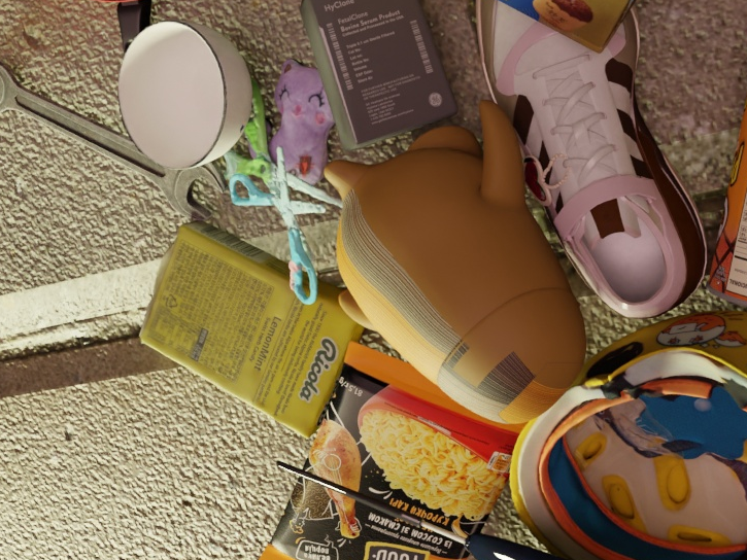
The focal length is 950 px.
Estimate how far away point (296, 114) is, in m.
0.741
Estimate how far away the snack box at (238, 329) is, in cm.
79.8
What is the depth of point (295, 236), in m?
0.721
